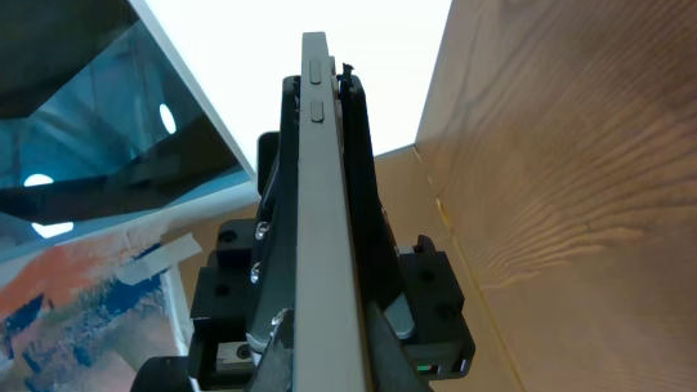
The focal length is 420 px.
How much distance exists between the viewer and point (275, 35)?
50.2 cm

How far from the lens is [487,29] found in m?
0.486

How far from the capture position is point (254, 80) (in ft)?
1.864

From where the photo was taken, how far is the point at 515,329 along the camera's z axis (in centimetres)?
72.6

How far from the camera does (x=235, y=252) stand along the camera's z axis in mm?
165

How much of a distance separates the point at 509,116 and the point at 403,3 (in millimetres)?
191

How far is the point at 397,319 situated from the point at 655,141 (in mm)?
296

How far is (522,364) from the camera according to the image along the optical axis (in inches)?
29.70

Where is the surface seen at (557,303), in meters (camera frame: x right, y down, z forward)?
(0.266, 0.138, 0.554)

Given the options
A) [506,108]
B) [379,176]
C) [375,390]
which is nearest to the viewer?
[375,390]

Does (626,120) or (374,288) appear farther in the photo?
(626,120)

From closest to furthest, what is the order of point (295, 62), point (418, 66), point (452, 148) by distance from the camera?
point (295, 62), point (418, 66), point (452, 148)

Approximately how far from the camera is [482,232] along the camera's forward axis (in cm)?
72.6

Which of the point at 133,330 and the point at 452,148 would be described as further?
the point at 133,330

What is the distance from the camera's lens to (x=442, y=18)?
22.53 inches

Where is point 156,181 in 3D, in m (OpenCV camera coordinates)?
(-0.416, -0.032, 0.876)

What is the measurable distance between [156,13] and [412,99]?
0.463 meters

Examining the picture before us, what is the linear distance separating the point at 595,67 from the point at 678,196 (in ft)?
0.382

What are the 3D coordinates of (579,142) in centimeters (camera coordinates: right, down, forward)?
(21.6, -5.0, 40.5)

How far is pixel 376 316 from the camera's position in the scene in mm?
89

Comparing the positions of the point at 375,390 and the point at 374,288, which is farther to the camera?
the point at 374,288

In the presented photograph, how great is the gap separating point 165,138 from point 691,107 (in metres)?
0.753

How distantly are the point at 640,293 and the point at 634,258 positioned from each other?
3.4cm
